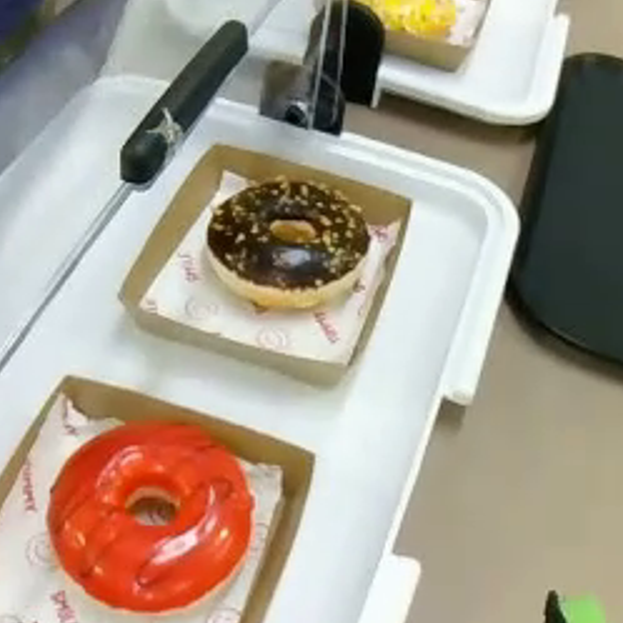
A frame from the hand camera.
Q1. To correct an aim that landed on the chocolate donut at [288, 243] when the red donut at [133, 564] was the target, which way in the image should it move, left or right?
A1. Left.

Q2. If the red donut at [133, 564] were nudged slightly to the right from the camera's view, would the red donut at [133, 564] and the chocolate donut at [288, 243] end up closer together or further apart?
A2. Closer together.

